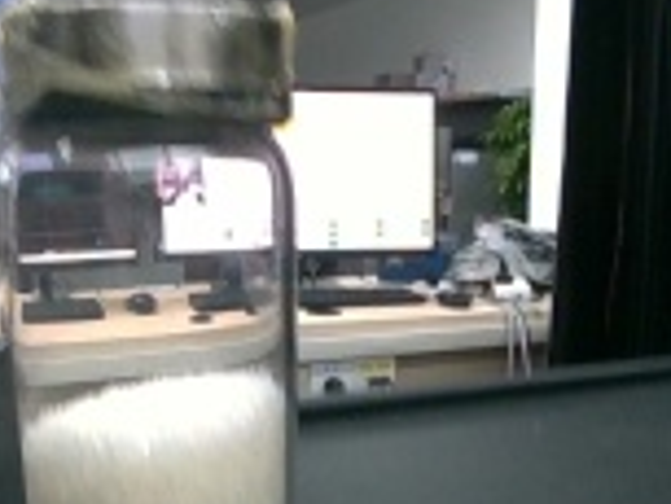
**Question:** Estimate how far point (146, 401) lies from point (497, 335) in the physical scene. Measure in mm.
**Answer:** approximately 1555mm

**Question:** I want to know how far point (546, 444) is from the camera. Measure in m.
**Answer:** approximately 0.242m

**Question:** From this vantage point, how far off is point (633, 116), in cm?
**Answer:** approximately 131.7cm

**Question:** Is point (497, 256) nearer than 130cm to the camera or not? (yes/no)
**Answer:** no

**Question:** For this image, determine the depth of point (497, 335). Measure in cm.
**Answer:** approximately 167.1cm

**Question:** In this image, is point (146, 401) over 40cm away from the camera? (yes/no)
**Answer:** no

